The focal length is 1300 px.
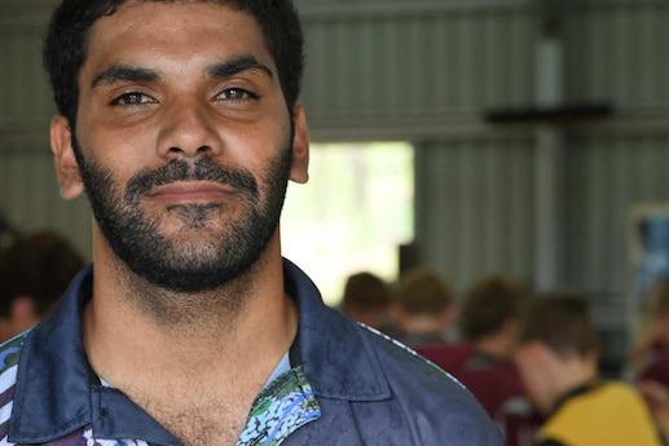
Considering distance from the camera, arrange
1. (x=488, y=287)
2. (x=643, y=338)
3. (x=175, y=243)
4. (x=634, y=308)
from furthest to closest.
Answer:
(x=634, y=308) → (x=643, y=338) → (x=488, y=287) → (x=175, y=243)

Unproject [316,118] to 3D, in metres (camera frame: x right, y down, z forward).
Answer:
(-0.16, -0.93, 11.58)

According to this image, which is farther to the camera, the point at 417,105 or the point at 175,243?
the point at 417,105

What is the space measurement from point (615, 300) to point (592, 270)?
32 centimetres

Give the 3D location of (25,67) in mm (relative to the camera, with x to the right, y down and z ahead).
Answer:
(-2840, -1424, 12165)

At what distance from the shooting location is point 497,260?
1127cm

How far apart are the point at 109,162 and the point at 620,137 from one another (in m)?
9.95

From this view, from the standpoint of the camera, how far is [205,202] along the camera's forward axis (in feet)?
4.57

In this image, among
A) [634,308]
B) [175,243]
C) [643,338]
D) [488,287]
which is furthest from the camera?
[634,308]

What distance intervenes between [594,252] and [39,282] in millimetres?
8531

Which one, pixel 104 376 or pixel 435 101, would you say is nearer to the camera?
pixel 104 376

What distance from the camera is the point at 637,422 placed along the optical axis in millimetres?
2906

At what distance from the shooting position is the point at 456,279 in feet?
37.2

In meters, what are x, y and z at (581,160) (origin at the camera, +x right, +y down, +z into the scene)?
(2.11, -0.53, 11.05)

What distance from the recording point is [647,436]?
2.91 meters

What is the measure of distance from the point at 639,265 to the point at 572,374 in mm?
8037

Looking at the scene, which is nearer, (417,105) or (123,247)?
(123,247)

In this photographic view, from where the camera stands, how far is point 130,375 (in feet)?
4.72

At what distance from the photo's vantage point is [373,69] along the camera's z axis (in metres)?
11.5

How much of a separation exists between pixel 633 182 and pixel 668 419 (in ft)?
25.4

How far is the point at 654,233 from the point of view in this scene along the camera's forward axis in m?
10.8

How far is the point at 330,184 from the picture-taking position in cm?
1179

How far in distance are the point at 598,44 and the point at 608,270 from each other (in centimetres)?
194
